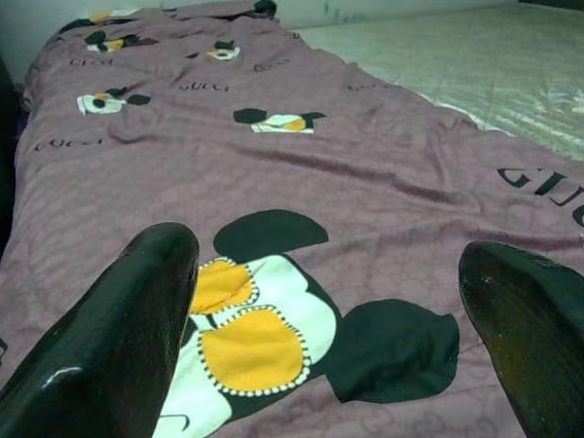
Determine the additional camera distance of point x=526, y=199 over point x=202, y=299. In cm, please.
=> 9.2
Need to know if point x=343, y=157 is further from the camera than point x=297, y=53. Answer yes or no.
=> no
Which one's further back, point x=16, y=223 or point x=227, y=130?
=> point x=227, y=130
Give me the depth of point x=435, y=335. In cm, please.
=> 28.7
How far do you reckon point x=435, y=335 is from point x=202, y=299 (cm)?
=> 18.0
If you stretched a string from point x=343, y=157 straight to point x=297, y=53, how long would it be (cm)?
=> 55.1
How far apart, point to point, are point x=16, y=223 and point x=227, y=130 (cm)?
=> 29.5
